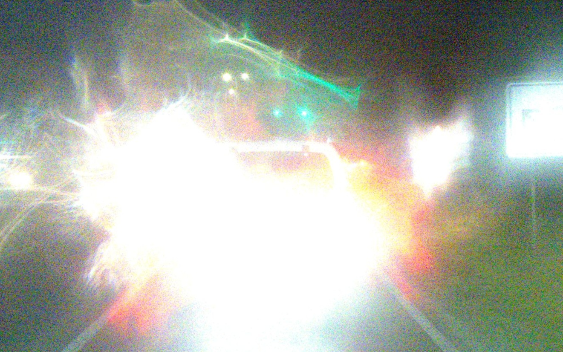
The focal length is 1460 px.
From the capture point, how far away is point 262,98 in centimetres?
1383

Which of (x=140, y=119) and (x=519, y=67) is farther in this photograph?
(x=519, y=67)

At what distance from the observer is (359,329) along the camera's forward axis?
13749mm

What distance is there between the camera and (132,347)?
1358 centimetres

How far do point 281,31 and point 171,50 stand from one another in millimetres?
1065

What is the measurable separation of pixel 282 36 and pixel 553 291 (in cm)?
373

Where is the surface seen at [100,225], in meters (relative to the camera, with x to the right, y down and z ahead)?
(-1.70, 0.46, 13.70)

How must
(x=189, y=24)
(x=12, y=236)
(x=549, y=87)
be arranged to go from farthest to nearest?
(x=12, y=236) → (x=549, y=87) → (x=189, y=24)

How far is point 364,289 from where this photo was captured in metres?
13.8

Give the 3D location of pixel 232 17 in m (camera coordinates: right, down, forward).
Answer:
(-0.46, -1.48, 13.74)

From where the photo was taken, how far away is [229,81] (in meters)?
13.8

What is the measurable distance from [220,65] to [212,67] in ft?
0.29

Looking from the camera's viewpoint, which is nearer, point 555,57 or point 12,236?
point 555,57

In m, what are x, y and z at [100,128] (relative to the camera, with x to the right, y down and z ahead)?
(-1.71, -0.44, 13.80)

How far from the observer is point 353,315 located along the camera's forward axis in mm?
13728

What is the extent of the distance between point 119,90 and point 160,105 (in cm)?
41

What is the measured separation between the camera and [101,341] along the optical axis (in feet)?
44.0

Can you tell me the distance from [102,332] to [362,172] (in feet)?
9.38

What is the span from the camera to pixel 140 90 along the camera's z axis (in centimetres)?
1379

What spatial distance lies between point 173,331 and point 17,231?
21681 mm

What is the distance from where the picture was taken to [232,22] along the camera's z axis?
13.7 meters

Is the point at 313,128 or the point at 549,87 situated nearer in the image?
the point at 313,128

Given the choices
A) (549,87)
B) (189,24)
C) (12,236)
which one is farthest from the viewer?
(12,236)
